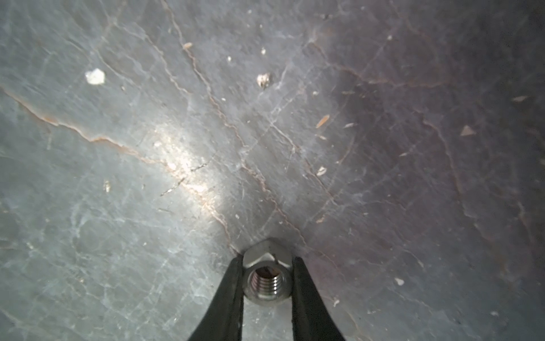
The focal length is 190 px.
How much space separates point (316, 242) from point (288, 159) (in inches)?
1.67

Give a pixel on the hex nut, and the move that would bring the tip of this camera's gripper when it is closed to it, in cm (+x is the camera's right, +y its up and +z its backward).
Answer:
(267,278), offset (0.1, 0.0, 0.5)

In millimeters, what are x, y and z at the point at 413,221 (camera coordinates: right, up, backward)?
(72, -27, -94)

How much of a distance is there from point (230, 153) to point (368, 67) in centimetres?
6.9

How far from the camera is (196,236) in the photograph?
3.77 inches

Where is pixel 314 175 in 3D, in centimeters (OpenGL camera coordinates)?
(2.2, -0.6, -9.0)

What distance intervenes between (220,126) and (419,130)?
9.0cm

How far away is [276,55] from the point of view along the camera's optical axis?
0.081 m

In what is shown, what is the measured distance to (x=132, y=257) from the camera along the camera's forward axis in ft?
0.321

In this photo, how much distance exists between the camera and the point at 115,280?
0.100 meters

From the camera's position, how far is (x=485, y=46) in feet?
0.263

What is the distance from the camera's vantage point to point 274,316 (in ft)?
0.337

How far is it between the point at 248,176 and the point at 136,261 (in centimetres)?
7.2

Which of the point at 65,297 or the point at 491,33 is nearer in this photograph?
the point at 491,33

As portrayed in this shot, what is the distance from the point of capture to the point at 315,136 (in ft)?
0.285

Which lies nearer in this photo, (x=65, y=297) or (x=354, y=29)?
(x=354, y=29)

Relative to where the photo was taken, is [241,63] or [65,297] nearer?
[241,63]

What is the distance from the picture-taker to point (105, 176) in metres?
0.090
